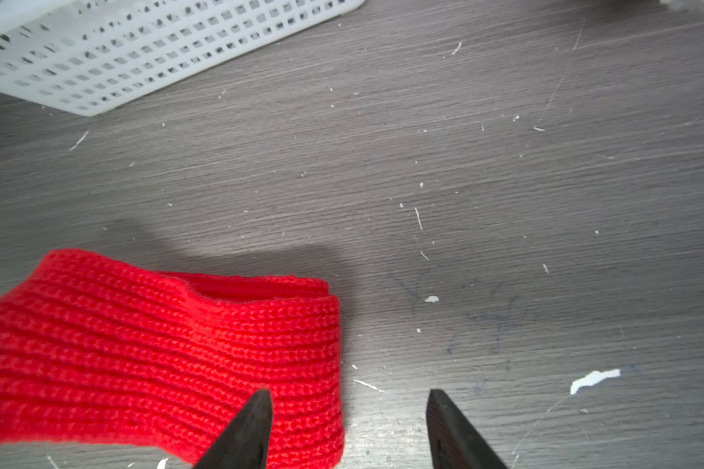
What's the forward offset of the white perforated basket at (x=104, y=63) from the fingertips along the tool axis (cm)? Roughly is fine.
About 15 centimeters, forward only.
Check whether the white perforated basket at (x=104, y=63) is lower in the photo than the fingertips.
No.
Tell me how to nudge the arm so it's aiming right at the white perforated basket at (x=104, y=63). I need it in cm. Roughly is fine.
Move 17 centimeters left and 11 centimeters up.
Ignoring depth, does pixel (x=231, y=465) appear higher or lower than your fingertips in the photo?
In the photo, pixel (x=231, y=465) appears lower than the fingertips.
